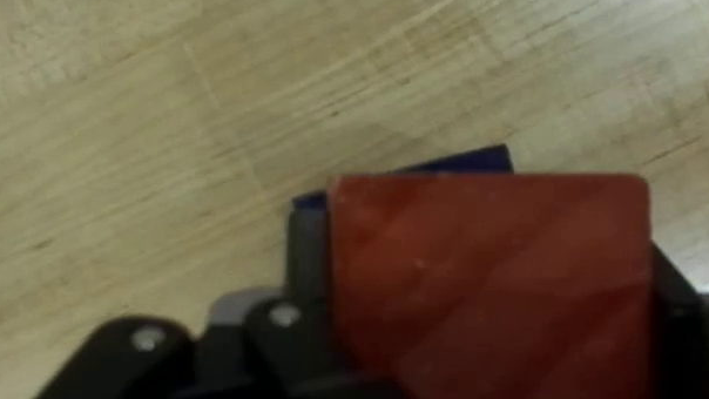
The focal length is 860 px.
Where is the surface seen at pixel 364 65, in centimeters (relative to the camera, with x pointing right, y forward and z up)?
(0.3, 24.2, 3.8)

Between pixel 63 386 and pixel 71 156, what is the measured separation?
0.145 metres

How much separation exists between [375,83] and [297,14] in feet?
0.096

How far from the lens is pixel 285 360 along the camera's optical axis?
0.111m

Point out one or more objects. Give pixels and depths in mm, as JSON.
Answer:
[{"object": "red cube", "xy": [495, 302], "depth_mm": 131}]

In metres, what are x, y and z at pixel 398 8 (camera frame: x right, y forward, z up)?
(0.012, 0.242, 0.054)

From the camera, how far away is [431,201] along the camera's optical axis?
0.132 m

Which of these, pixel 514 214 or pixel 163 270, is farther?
pixel 163 270

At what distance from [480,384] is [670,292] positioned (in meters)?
0.034

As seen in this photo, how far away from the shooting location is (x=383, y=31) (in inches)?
9.54

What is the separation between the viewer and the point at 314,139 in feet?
0.792

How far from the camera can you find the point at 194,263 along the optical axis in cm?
24.0

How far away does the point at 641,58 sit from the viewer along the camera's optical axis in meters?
0.248

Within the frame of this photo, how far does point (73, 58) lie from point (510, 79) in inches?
4.84

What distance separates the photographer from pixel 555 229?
132mm

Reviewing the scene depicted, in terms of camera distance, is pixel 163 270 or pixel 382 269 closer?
pixel 382 269

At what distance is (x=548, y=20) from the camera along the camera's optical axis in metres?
0.246
